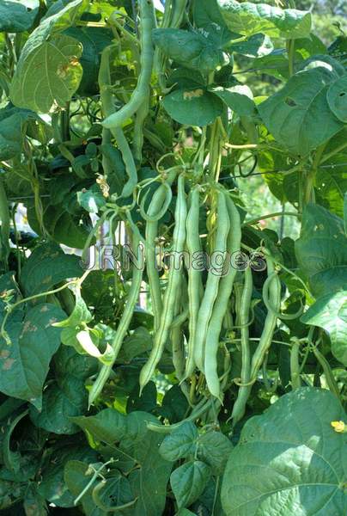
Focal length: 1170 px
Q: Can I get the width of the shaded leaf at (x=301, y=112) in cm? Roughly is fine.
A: 8 cm.
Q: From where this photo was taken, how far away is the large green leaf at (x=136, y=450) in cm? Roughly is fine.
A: 109 cm.
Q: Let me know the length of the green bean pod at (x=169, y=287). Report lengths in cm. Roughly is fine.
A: 19 cm.
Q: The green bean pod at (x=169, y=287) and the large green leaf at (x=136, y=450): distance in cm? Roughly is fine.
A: 18 cm.
